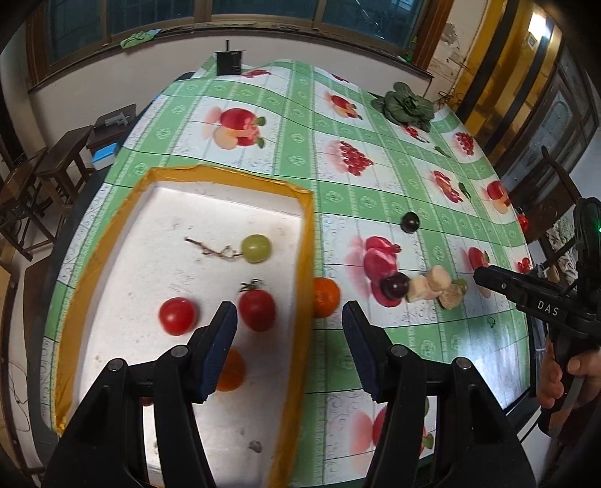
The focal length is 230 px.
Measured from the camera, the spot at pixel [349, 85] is 50.8 centimetres away.
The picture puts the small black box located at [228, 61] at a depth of 35.7 centimetres.
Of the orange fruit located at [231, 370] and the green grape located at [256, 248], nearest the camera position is the orange fruit.
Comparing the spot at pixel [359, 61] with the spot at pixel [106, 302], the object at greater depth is the spot at pixel [359, 61].
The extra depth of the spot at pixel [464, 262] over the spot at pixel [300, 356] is 12.8 centimetres.
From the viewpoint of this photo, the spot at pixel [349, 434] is 14.7 centimetres away.
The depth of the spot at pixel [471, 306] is 23.7 centimetres.
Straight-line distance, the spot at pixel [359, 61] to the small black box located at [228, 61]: 101.3 centimetres.
